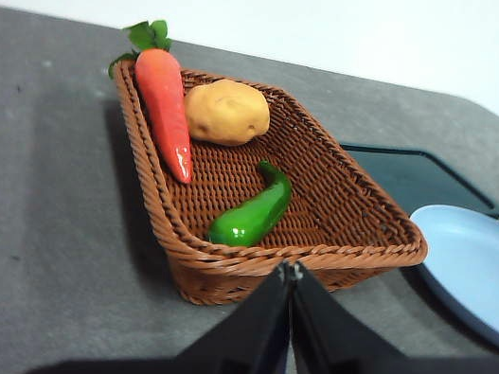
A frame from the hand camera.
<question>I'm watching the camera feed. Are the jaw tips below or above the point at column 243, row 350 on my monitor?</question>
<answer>Above.</answer>
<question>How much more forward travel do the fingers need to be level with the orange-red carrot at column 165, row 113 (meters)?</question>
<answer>0.27 meters.</answer>
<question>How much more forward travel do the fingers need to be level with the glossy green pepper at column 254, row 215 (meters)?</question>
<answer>0.17 meters.</answer>
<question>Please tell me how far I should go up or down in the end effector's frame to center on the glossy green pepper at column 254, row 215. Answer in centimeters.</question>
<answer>5 centimeters down.</answer>
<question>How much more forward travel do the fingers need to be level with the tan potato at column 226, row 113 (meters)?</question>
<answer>0.30 meters.</answer>
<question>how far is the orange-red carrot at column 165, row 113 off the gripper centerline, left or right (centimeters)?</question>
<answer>11 centimeters left.</answer>
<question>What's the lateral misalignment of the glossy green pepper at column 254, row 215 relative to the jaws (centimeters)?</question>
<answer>3 centimeters left.</answer>
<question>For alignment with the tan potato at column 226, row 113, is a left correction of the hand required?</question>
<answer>Yes.</answer>
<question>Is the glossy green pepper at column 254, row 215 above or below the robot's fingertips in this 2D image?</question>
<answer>Above.</answer>
